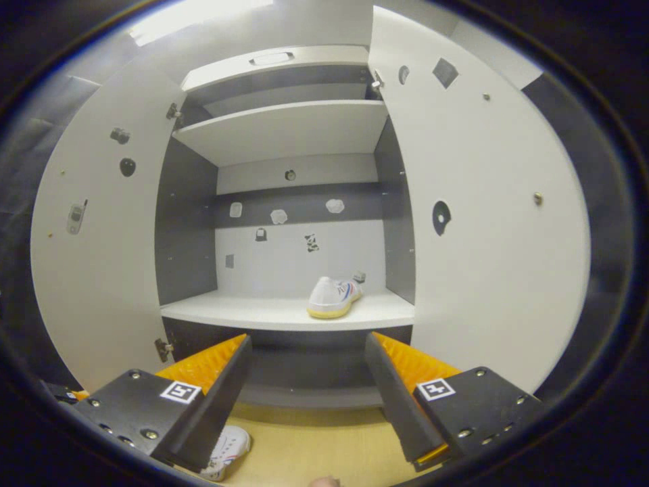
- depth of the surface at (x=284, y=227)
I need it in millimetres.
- 610 mm
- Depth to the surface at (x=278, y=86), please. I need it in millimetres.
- 437 mm
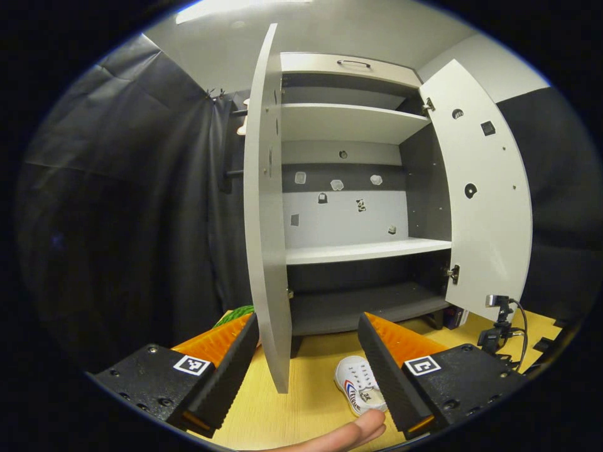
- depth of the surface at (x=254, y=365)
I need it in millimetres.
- 392 mm
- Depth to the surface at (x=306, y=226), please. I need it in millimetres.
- 703 mm
